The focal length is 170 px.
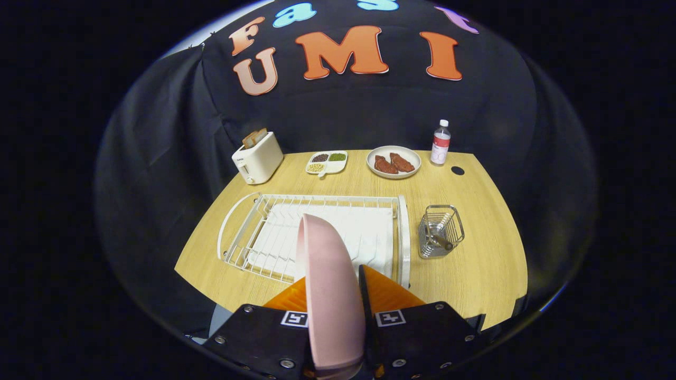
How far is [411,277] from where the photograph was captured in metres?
0.29

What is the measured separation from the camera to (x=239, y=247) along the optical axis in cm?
37.6

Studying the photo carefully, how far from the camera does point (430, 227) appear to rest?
34.8 centimetres

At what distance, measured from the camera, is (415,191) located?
48.2 cm

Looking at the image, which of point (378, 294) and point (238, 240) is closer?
point (378, 294)

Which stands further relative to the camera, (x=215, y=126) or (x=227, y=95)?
(x=215, y=126)

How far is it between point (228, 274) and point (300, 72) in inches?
32.84

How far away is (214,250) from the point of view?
1.272 ft

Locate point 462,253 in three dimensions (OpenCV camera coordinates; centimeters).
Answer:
(27.4, 14.7, 30.4)

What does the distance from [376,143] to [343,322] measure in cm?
75.5

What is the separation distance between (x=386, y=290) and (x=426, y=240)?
239 mm

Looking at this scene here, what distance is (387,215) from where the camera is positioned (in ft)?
1.36

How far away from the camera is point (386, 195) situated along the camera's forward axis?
48.6 cm

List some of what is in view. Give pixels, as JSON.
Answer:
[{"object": "plate", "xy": [327, 275]}, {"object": "rack", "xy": [248, 231]}]

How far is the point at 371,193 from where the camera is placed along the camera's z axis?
1.633 ft

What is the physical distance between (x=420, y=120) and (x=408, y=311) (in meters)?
0.72

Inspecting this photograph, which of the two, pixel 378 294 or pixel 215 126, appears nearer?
pixel 378 294

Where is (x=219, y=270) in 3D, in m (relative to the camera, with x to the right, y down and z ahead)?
(-0.333, 0.229, 0.337)
